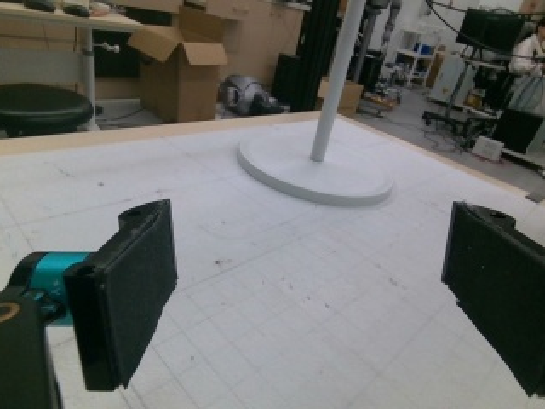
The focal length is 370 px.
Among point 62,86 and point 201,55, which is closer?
point 62,86

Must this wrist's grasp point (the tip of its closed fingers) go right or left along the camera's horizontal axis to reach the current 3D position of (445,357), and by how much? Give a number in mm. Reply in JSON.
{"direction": "right", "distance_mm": 107}

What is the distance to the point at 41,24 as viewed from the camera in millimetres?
1754

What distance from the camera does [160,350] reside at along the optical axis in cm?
21.3

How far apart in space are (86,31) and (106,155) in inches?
61.36

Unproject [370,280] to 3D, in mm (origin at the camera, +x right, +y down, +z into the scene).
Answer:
(81, 63, 307)

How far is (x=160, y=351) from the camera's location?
21.2cm

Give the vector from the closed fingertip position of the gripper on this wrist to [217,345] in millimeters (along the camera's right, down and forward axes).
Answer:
(-44, 78, 110)

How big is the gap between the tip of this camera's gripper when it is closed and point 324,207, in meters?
0.296

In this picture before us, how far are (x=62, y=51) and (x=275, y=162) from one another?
5.737 feet

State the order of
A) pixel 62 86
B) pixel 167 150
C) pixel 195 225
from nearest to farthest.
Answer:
pixel 195 225 < pixel 167 150 < pixel 62 86

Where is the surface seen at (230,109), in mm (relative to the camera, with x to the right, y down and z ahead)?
(-298, -675, 2645)

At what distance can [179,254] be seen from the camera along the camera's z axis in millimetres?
290

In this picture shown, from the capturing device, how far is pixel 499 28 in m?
3.125

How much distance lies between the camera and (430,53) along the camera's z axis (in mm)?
4470

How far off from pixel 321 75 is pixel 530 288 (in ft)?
5.079

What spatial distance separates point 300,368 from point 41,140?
0.379 m

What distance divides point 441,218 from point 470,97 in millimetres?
3976

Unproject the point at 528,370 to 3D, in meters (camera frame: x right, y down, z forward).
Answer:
(0.050, 0.032, 0.071)

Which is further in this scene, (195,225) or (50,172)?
(50,172)

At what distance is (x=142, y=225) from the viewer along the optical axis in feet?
0.271

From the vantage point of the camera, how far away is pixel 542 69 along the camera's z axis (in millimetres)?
3374

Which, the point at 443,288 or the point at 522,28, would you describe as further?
the point at 522,28

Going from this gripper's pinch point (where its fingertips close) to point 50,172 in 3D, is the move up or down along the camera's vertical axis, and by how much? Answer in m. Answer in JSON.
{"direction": "up", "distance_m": 0.038}

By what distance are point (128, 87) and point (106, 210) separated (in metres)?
2.471

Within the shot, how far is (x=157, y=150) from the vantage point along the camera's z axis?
1.476ft

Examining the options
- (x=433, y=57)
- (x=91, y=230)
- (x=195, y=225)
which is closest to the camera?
(x=91, y=230)
